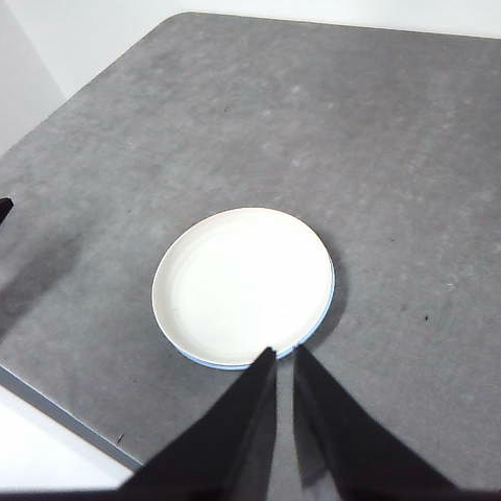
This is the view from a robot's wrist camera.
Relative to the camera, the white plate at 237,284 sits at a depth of 54 cm.
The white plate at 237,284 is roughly 20 cm across.
